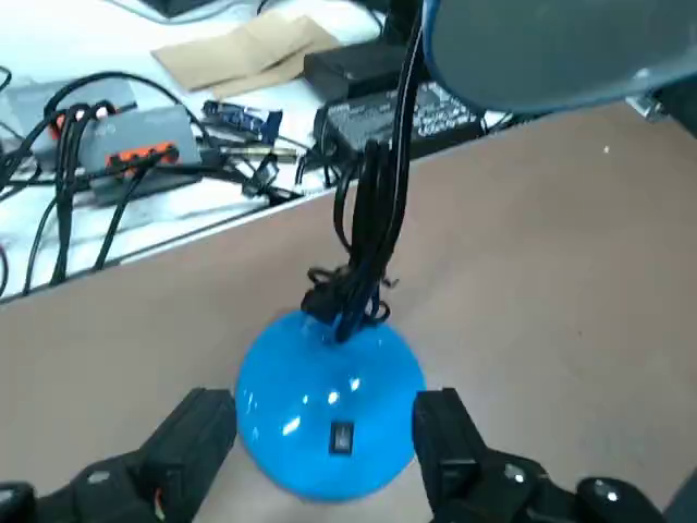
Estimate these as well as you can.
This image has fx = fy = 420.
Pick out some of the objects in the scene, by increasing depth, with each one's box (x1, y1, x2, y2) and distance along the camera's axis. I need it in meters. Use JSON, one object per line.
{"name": "black cable", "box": [302, 15, 423, 342], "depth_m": 0.261}
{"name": "black cable", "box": [0, 110, 65, 191], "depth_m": 0.297}
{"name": "black cable", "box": [45, 71, 212, 147], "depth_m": 0.318}
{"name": "black cable", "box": [94, 168, 148, 271], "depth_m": 0.326}
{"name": "black power adapter", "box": [304, 40, 405, 102], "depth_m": 0.469}
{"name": "brown paper envelope", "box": [211, 16, 340, 100], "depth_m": 0.514}
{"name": "brown paper envelope", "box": [152, 11, 311, 90], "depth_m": 0.517}
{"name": "black cable", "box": [485, 113, 513, 134], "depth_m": 0.553}

